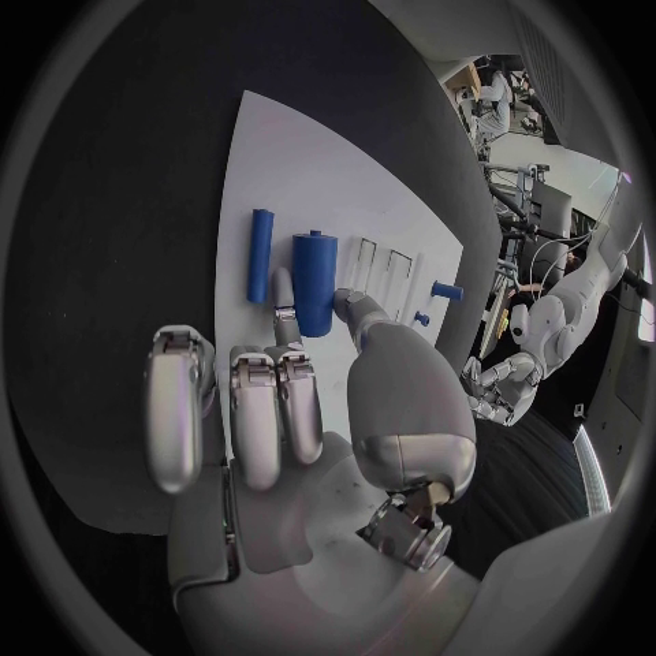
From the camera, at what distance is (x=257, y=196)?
0.11 metres

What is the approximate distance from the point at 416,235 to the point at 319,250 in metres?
0.15

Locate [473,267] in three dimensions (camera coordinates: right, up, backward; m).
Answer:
(0.370, 0.119, -0.355)

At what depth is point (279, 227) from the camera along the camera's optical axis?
4.95 inches

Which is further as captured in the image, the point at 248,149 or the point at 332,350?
the point at 332,350

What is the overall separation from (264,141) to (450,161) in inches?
11.01

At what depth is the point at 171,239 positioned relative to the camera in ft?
0.31

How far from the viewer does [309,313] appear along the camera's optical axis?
0.418ft

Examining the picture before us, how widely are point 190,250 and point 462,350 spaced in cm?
69.6

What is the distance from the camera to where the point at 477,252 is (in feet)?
1.14

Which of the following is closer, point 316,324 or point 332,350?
point 316,324

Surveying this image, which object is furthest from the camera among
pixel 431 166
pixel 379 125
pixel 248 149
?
pixel 431 166

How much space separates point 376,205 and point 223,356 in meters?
0.18

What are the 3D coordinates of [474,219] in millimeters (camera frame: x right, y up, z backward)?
(331, 189, -295)

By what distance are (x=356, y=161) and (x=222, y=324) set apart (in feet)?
0.51

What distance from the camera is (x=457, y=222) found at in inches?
10.09

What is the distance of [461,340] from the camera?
1.513 ft

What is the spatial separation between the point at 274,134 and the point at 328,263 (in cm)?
8.6

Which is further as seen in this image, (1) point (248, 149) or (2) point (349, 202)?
(2) point (349, 202)

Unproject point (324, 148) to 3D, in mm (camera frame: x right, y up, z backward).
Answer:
(1, 113, -119)

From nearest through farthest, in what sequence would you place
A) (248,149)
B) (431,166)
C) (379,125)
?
1. (248,149)
2. (379,125)
3. (431,166)

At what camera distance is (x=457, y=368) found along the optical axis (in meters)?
0.54

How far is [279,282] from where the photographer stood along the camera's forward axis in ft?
0.41
